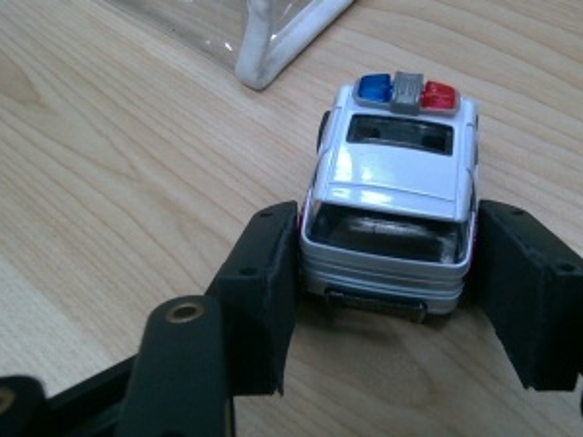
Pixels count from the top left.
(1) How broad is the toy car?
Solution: That'd be about 1.2 in.
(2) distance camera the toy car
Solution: Roughly 3.1 in from the viewpoint.
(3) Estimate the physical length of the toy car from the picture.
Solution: Roughly 2.0 in.
